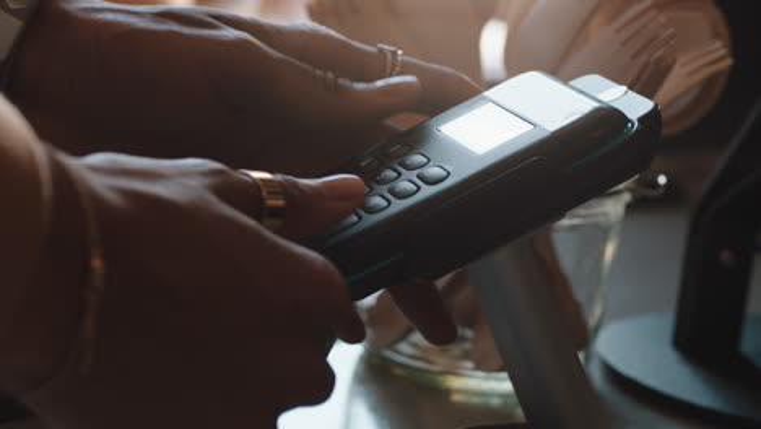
I'd like the real length of the gold ring at pixel (269,199), please. About 20 millimetres.
What's the depth to the gold ring at pixel (269,199)? About 502 millimetres.
Please tell me the depth of the card payment terminal as seen from the camera. About 527 millimetres.
